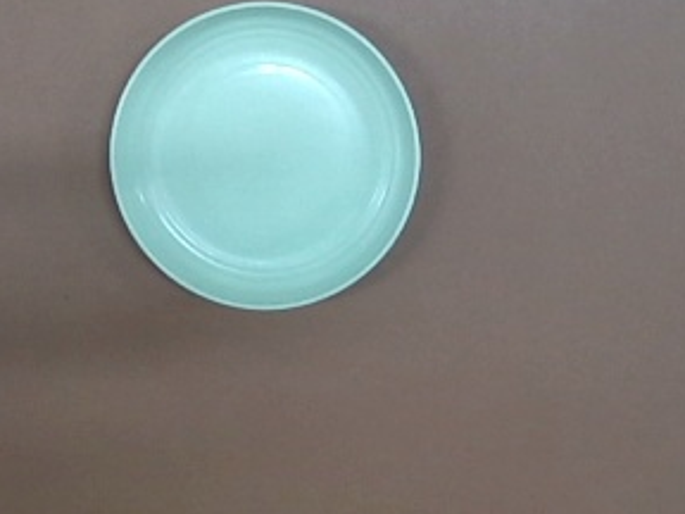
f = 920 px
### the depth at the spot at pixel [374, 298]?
0.63 m.

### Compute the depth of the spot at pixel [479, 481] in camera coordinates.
Close to 0.66 m.

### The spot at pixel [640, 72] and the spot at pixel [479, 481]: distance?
My estimate is 0.30 m.

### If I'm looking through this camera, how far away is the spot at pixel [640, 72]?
About 0.61 m.

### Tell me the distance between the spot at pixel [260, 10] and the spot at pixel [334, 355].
~0.24 m

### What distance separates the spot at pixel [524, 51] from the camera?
Depth: 0.60 m.

